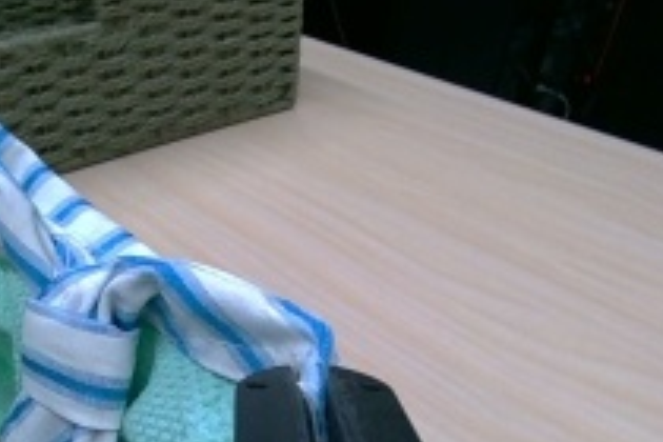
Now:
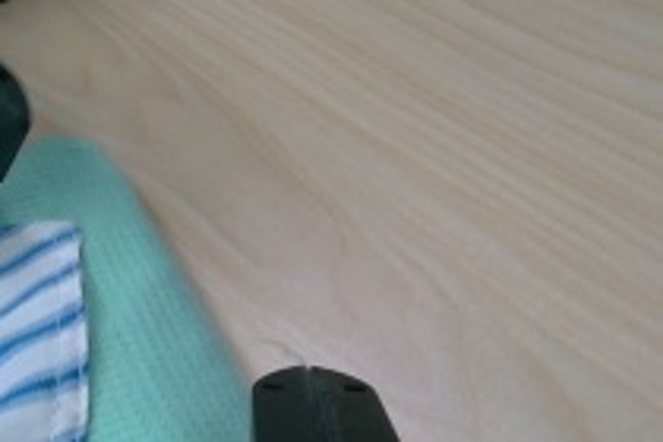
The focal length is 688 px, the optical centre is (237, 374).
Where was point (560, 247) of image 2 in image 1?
[430, 403]
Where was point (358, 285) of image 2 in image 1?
hidden
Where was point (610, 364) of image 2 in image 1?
out of view
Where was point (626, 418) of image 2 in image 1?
out of view
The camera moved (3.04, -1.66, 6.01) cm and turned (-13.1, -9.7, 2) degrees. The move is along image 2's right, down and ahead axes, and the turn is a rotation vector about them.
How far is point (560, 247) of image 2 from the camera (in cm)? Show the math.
In image 1: (430, 403)
Lens distortion: small
Without the rotation = (430, 403) rotated by (13.1, 9.7, -2) degrees = (567, 231)
Parallax in y = 231 - 247 = -16 px
Pixels from centre = 231 - 374 = -143 px
Depth = (focal length * move down - pixels from centre * move ahead) / parallax = (688 * (-1.66) - (-143) * 6.01) / (-16) = (-1142.08 - (-859.43)) / (-16) = -282.65 / (-16) = 17.7 cm
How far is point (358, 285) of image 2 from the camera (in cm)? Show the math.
In image 1: hidden, so can't triangulate
Depth ~ 17.5 cm
